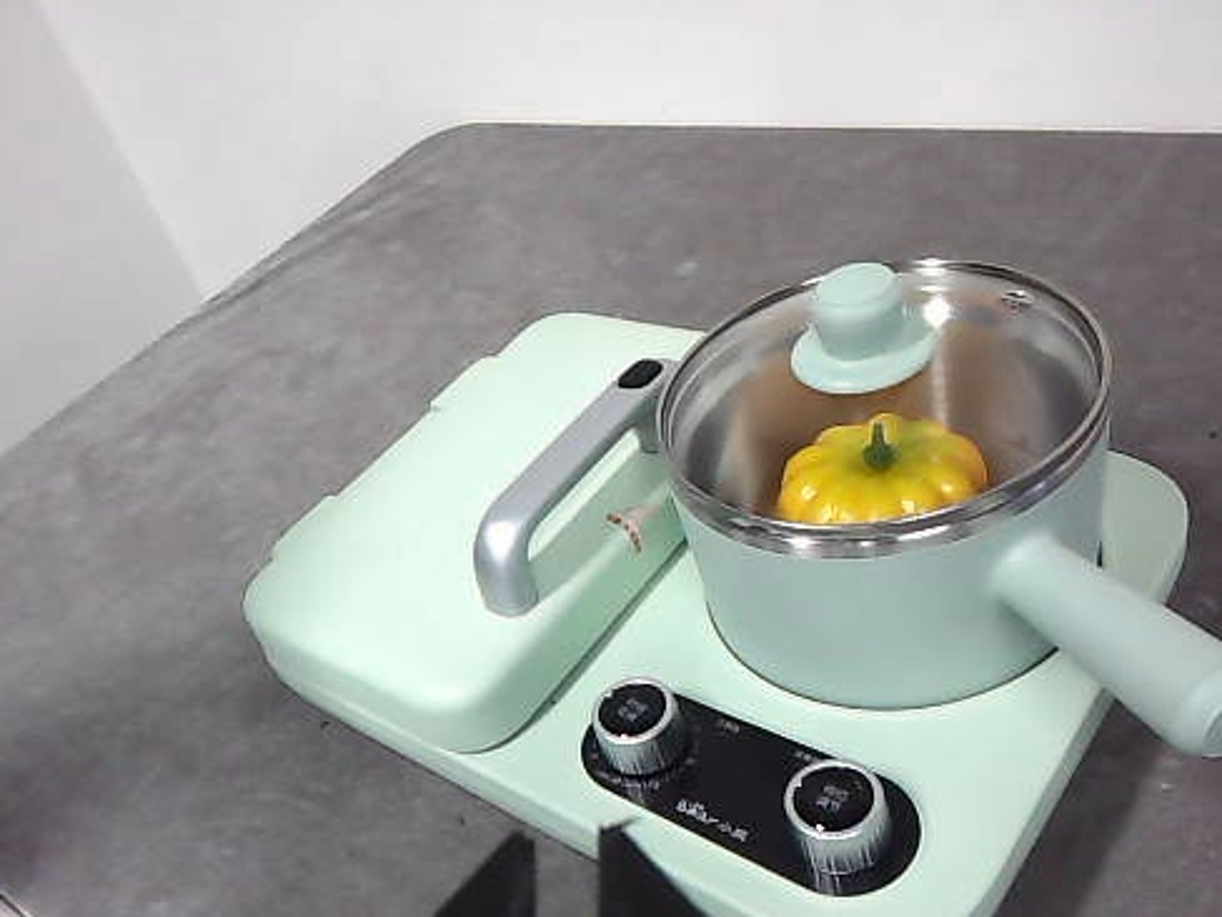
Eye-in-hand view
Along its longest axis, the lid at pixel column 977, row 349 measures 153 mm.
